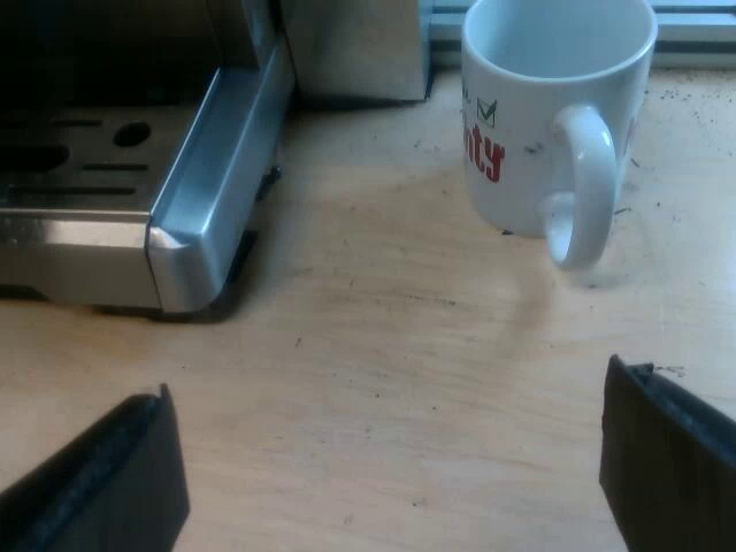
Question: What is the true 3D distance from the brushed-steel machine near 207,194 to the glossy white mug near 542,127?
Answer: approximately 15.3 centimetres

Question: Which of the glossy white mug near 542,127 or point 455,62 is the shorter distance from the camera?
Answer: the glossy white mug near 542,127

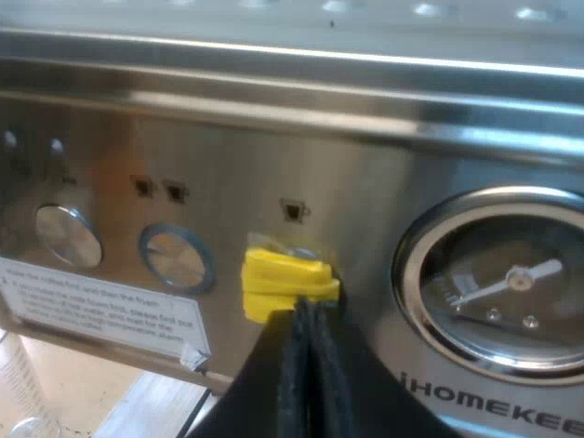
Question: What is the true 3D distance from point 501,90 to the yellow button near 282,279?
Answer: approximately 6.1 centimetres

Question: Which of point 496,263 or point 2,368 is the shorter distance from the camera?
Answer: point 496,263

